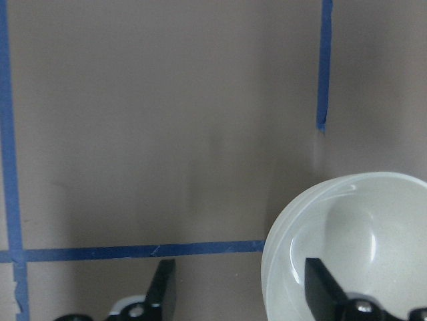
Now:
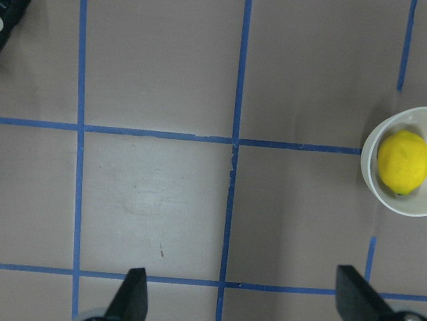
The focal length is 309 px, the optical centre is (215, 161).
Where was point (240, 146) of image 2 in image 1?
[30, 265]
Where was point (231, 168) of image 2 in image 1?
[18, 310]
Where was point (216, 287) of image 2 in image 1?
out of view
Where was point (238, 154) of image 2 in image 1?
[27, 278]
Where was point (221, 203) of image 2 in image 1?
out of view
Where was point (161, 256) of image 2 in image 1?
out of view
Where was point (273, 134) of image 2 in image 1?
[96, 234]
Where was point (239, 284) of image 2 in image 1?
out of view
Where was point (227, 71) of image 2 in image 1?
out of view
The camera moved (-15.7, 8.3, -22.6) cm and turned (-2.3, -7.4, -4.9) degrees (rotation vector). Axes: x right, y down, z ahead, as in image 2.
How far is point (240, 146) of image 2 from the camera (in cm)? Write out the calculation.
Match in image 1: (30, 265)
Lens distortion: small
Without the rotation = (30, 265) rotated by (2.3, 7.4, 4.9) degrees = (75, 232)
Parallax in x = 75 - 240 = -165 px
Pixels from centre = 75 - 215 = -140 px
Depth = (focal length · move right - pixels from centre · move ahead) / parallax = (309 · (-15.7) - (-140) · (-22.6)) / (-165) = (-4851.3 - 3164) / (-165) = -8015.3 / (-165) = 48.6 cm
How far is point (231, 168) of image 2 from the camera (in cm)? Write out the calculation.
Match in image 1: (18, 310)
Lens distortion: small
Without the rotation = (18, 310) rotated by (2.3, 7.4, 4.9) degrees = (63, 271)
Parallax in x = 63 - 231 = -168 px
Pixels from centre = 63 - 215 = -152 px
Depth = (focal length · move right - pixels from centre · move ahead) / parallax = (309 · (-15.7) - (-152) · (-22.6)) / (-168) = (-4851.3 - 3435.2) / (-168) = -8286.5 / (-168) = 49.3 cm
